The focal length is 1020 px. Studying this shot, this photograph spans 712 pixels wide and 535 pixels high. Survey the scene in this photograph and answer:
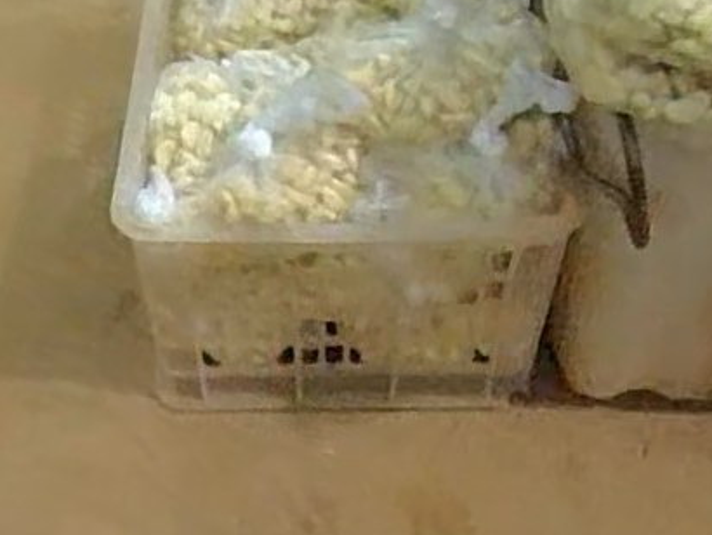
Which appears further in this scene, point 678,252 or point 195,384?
point 195,384

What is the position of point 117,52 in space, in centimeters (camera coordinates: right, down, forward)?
(-27.7, -24.9, 115.7)

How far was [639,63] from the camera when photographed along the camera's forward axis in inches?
21.67

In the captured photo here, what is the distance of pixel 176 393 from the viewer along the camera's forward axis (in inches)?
34.11

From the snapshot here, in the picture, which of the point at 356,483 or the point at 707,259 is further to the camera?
the point at 356,483

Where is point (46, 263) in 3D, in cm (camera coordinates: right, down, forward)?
(-30.3, -0.4, 98.2)

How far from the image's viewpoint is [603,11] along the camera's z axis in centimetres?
55.1

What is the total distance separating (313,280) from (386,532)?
0.20 meters

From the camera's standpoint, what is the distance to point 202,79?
2.724 ft

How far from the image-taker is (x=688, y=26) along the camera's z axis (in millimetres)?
520

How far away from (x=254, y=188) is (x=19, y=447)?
310 mm

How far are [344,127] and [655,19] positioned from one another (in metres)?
0.25

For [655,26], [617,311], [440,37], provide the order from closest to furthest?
[655,26], [440,37], [617,311]

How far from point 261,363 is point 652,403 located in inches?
12.87

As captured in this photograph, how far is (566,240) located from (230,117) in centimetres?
26.9

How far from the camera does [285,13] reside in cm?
91.8

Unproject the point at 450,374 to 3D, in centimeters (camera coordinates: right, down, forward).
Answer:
(7.7, 8.7, 86.6)

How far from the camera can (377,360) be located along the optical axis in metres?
0.85

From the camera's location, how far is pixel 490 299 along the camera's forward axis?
0.79 meters

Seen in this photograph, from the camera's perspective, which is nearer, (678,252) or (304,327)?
(678,252)

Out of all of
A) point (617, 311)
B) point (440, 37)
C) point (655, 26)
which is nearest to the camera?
point (655, 26)

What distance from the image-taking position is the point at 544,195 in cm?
70.7

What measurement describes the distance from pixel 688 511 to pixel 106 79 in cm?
73.2
